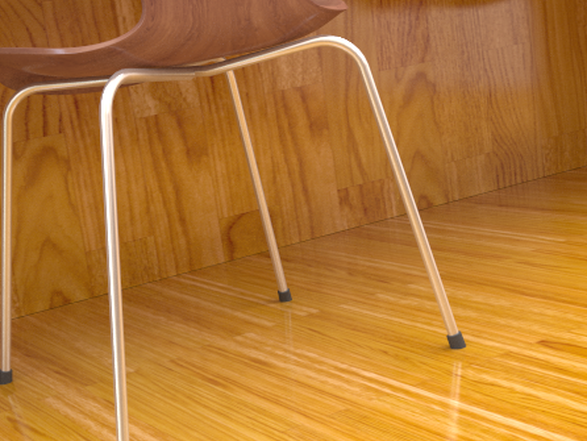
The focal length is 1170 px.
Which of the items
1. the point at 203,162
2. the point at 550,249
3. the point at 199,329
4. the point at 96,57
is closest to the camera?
the point at 96,57

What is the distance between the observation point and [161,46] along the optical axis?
1.13 meters

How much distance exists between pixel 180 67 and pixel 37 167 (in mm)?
502

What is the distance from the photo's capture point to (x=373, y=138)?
80.1 inches

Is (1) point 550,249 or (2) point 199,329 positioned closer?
(2) point 199,329

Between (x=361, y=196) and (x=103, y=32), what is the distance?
1.80 ft

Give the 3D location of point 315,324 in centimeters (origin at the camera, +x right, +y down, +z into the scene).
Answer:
(3, 13, 147)

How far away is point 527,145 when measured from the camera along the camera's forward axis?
2.22m

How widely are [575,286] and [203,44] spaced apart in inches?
23.7

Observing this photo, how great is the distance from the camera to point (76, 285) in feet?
5.79

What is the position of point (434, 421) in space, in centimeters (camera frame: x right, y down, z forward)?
(13, 19, 109)

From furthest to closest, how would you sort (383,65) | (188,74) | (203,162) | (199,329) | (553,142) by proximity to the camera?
(553,142), (383,65), (203,162), (199,329), (188,74)

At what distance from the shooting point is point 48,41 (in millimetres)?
1709

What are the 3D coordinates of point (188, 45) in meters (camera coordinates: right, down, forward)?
(-0.10, -0.17, 1.15)

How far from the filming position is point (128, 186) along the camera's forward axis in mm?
1796

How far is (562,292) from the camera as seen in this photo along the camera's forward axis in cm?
146

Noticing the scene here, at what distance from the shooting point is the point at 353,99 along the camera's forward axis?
2.01 metres

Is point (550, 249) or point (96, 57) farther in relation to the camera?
point (550, 249)

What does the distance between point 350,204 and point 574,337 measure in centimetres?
79

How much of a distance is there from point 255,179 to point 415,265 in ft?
1.00

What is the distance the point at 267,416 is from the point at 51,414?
0.26 metres

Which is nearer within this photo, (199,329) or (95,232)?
(199,329)

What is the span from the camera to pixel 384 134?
1253 mm
